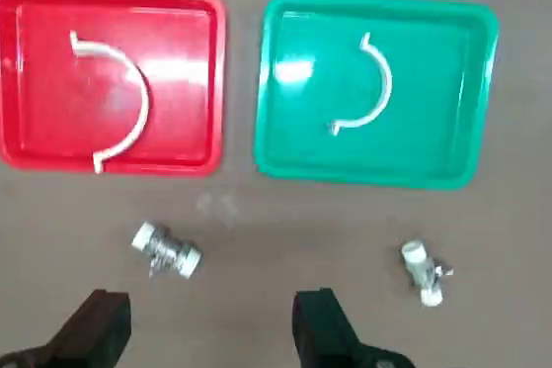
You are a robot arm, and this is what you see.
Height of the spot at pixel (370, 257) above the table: 0.00 m.
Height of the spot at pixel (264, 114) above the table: 0.02 m.
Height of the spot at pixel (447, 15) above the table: 0.02 m.
